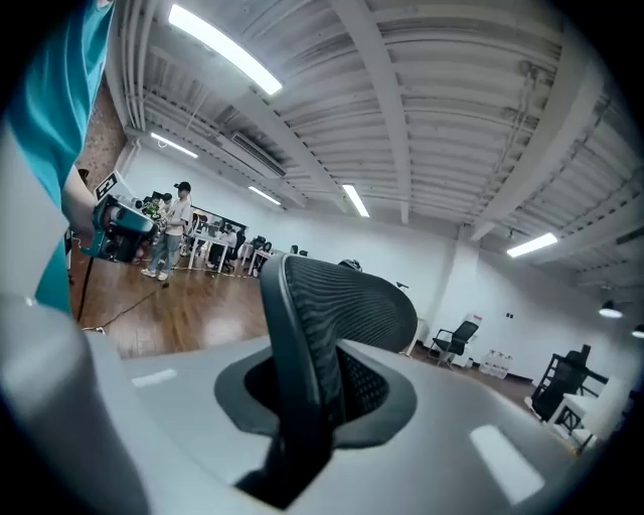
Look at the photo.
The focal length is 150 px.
Camera-to-point (283, 311) range? Use millimeters.
It's 81 millimeters away.
Estimate depth: point (295, 363). Use millimeters.
The depth is 69 millimeters.
What's the depth of point (284, 360) in this frame? Use millimeters.
About 70 millimeters from the camera.
What is the Euclidean distance between point (283, 311) and point (284, 360)? Use millimeters.
Close to 27 millimeters.
